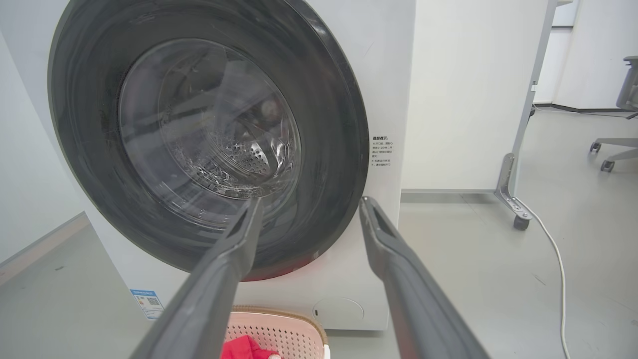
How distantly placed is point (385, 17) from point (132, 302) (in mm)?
934

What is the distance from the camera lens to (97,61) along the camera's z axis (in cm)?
32.7

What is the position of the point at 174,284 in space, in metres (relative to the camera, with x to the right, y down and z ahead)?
(-0.317, 0.188, 0.527)

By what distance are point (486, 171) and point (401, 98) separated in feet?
2.81

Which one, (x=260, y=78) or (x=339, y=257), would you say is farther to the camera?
(x=339, y=257)

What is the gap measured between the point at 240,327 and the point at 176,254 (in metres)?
0.20

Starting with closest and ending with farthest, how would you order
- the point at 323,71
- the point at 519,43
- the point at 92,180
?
the point at 323,71 < the point at 92,180 < the point at 519,43

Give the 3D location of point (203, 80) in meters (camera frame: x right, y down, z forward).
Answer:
(-0.178, -0.180, 0.369)

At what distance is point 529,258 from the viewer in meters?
0.77

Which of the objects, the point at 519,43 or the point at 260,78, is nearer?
the point at 260,78

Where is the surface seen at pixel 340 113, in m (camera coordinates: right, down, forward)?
(0.027, -0.114, 0.331)

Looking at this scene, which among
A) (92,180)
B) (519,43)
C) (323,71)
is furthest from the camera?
(519,43)

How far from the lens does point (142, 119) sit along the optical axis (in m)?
0.40

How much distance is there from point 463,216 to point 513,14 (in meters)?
0.71

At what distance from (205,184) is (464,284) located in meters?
0.73

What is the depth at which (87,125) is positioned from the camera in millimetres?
374

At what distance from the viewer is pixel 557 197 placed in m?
1.07

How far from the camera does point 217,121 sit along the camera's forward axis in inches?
16.19

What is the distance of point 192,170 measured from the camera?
456mm

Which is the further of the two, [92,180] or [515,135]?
[515,135]

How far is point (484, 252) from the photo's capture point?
2.677 feet

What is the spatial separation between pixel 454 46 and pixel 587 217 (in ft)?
2.77

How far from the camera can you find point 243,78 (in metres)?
0.35
